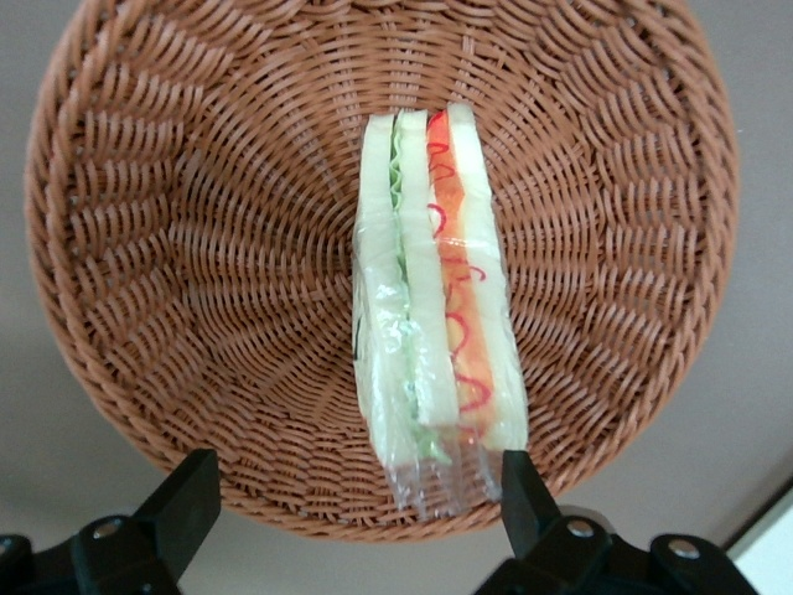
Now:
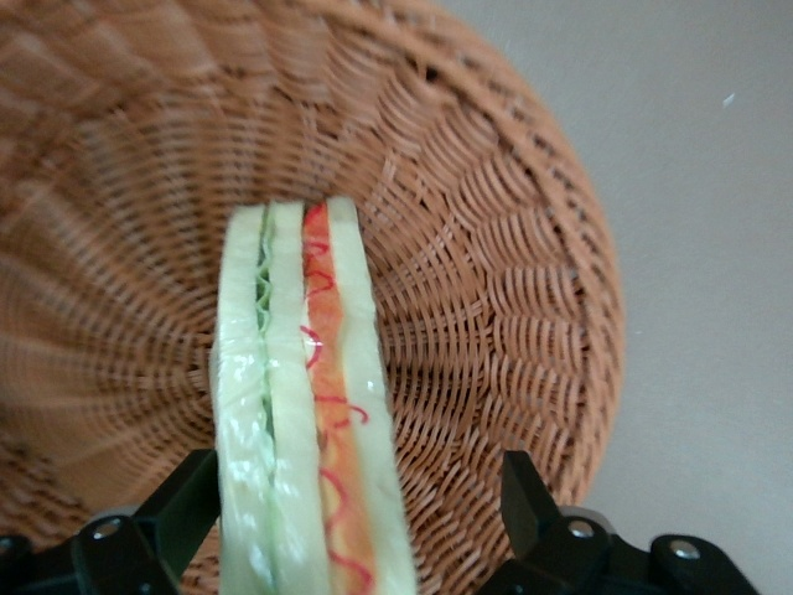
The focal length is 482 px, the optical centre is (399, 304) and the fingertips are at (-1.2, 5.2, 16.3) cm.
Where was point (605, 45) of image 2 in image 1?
out of view
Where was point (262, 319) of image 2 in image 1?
[395, 199]
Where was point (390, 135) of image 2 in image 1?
[463, 11]
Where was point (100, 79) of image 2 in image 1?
[216, 45]
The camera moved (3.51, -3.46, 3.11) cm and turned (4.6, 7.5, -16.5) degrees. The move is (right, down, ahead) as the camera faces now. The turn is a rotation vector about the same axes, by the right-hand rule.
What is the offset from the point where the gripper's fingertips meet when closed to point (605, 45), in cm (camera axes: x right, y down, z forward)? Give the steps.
Same point in image 1: out of view, so can't triangulate
Depth ≈ 19.7 cm
Right of the camera = (x - centre x) × depth / focal length = (605 - 399) × 19.7 / 482 = 8.4 cm
Down from the camera = (y - centre y) × depth / focal length = (45 - 304) × 19.7 / 482 = -10.6 cm
From the fingertips = (right, down, depth) - fingertips = (8.4, -10.6, 19.7) - (-1.2, 5.2, 16.3) = (9.6, -15.8, 3.4) cm
Between the fingers? no
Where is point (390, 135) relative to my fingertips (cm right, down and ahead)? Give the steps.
Same point in image 1: (463, 11)
Lens distortion: small
Corrected for the turn = (463, 11) rotated by (-4.6, -7.5, 16.5) degrees = (469, 85)
Parallax in x = 469 - 390 = 79 px
Pixels from centre = 469 - 399 = 70 px
Depth = (focal length × move right - pixels from centre × move ahead) / parallax = (482 × 3.51 - 70 × 3.11) / 79 = (1691.82 - 217.7) / 79 = 1474.12 / 79 = 18.7 cm
Right of the camera = (x - centre x) × depth / focal length = (390 - 399) × 18.7 / 482 = -0.3 cm
Down from the camera = (y - centre y) × depth / focal length = (135 - 304) × 18.7 / 482 = -6.6 cm
From the fingertips = (right, down, depth) - fingertips = (-0.3, -6.6, 18.7) - (-1.2, 5.2, 16.3) = (0.9, -11.8, 2.4) cm
Between the fingers? no
